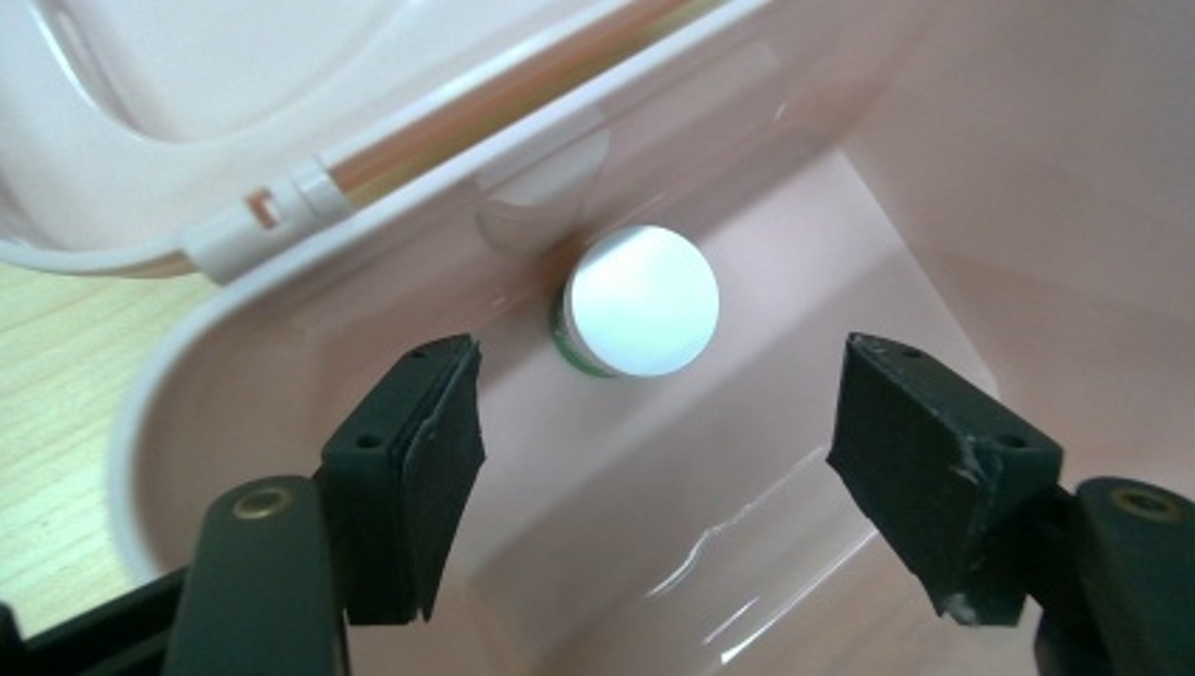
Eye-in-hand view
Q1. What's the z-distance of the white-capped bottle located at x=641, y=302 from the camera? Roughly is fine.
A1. Roughly 0.16m.

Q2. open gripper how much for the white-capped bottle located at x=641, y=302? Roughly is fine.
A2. Around 0.04m across.

